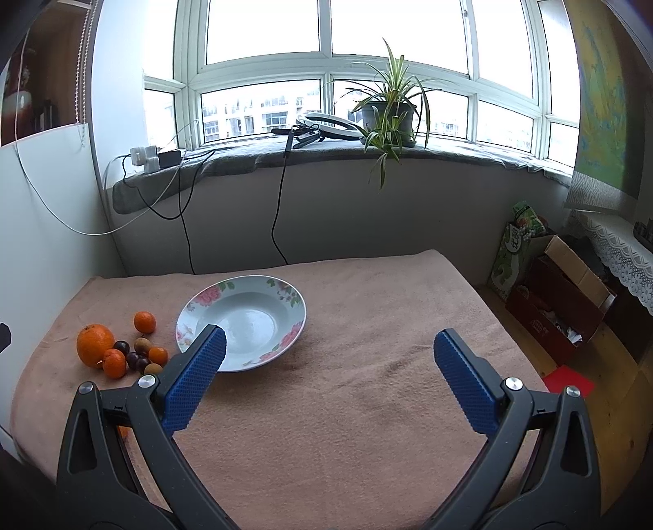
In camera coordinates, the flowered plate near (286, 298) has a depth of 349mm.
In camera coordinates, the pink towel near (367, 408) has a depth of 220mm.
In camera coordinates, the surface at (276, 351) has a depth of 261mm.
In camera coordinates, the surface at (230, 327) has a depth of 326mm.
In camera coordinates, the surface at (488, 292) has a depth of 749mm.
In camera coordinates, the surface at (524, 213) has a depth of 591mm.
